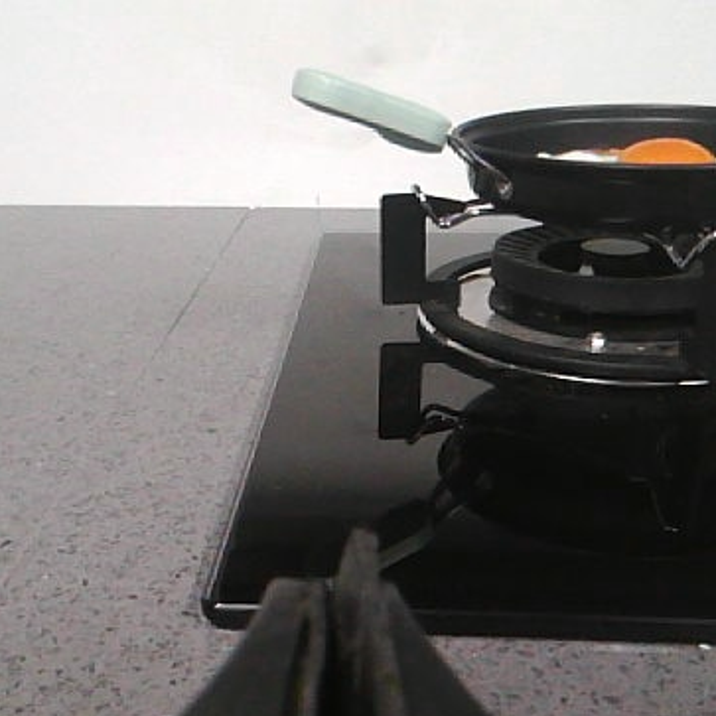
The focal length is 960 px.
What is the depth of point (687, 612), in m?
0.251
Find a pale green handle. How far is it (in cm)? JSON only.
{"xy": [371, 107], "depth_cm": 35.7}
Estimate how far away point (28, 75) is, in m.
0.678
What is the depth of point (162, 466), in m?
0.335
